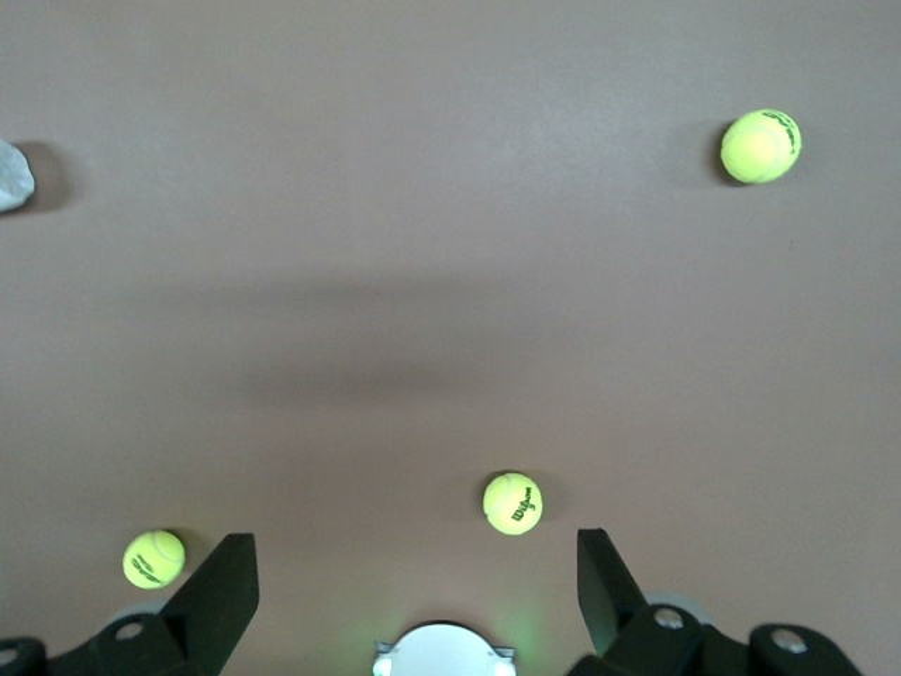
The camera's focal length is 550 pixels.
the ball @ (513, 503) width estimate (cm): 7
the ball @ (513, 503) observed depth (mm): 603
